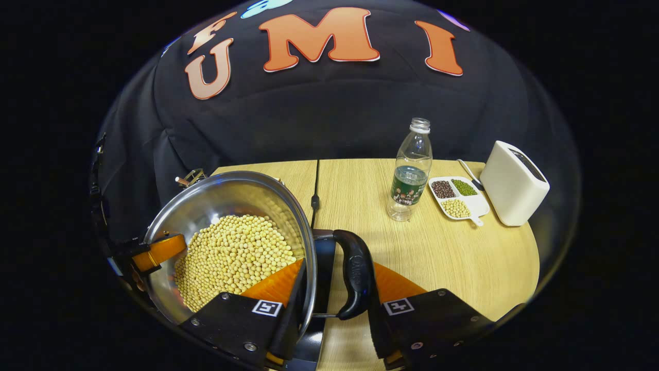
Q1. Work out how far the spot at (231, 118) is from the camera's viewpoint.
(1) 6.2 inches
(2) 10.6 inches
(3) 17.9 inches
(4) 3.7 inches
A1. 3

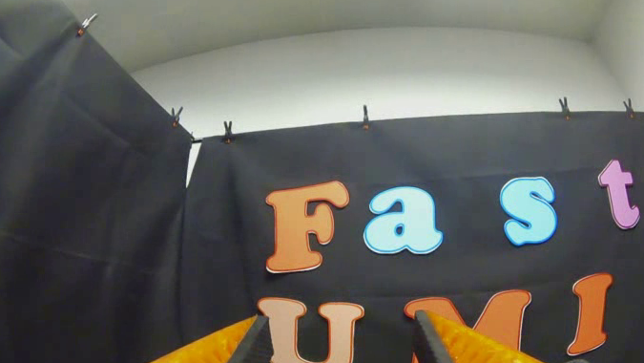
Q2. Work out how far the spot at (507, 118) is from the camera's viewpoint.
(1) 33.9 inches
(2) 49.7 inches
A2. 1

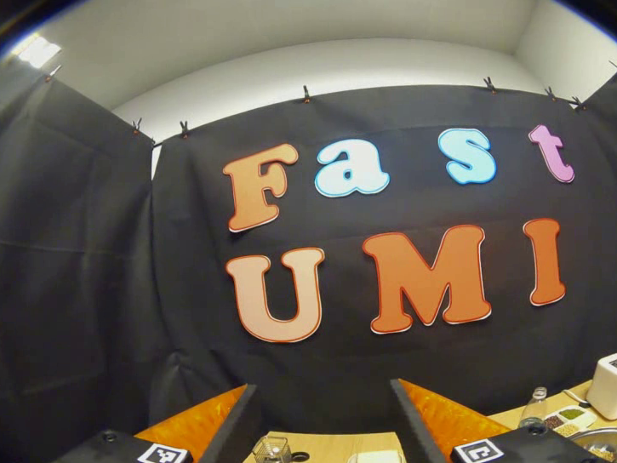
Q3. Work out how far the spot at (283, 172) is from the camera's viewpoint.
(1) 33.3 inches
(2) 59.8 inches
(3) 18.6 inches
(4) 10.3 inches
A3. 1

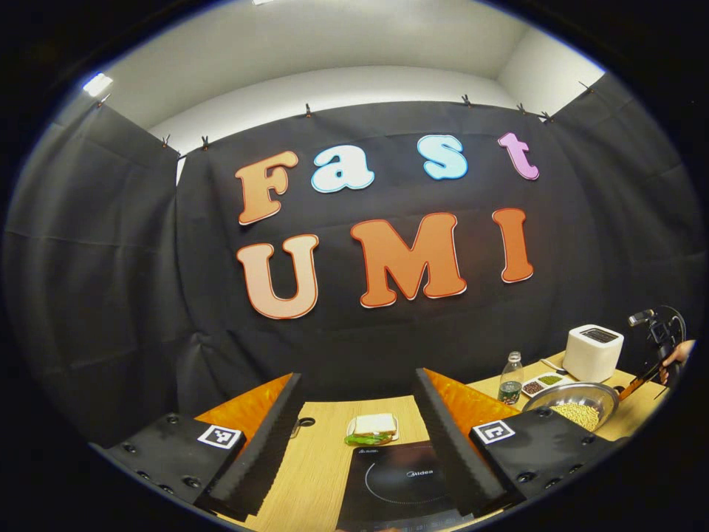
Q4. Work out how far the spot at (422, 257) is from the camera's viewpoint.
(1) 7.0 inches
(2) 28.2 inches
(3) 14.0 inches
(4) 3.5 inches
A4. 2

